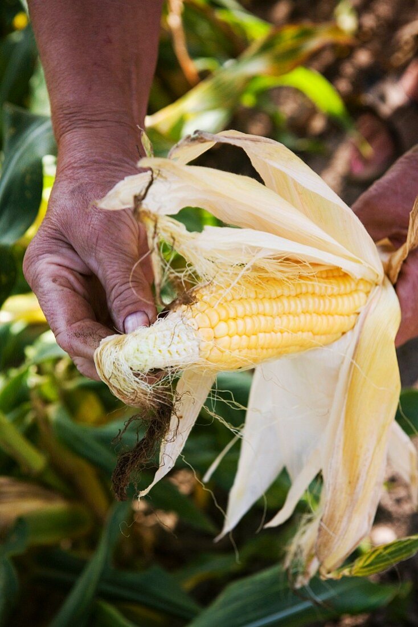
- Tell me how wide the corn cob at pixel [242, 325] is.
- The corn cob at pixel [242, 325]: about 5 centimetres.
- What's the distance to the corn cob at pixel [242, 325] from the camera position?
- 49 centimetres.
